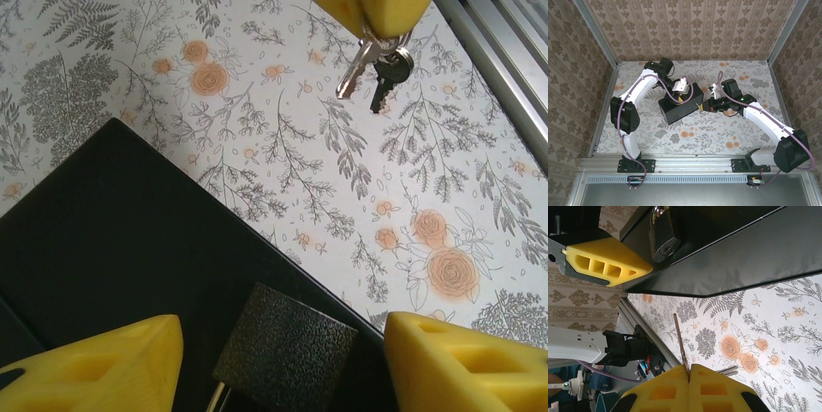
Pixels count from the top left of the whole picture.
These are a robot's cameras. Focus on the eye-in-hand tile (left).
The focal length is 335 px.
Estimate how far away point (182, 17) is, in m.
0.372
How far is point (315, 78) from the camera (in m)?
0.336
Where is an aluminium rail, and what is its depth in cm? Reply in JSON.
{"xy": [505, 60], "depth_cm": 32.7}
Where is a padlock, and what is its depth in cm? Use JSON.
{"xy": [288, 349], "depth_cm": 8.7}
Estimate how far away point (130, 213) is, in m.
0.117
